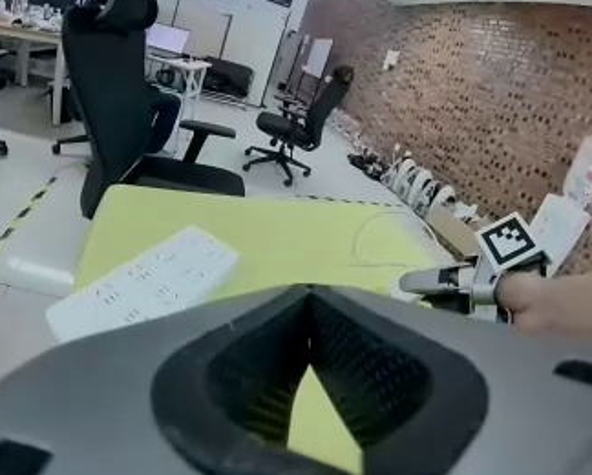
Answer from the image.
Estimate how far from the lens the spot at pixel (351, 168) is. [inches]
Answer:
It's 126.0 inches away.
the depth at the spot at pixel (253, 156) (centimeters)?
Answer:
It's 255.7 centimeters away.
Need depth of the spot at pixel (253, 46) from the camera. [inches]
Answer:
Somewhere near 143.6 inches.
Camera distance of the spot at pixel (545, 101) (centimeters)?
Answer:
I'd estimate 162.4 centimeters.
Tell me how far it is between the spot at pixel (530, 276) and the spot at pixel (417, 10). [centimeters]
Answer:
Just about 428.3 centimeters.
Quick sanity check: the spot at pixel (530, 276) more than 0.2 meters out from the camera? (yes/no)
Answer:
Yes.
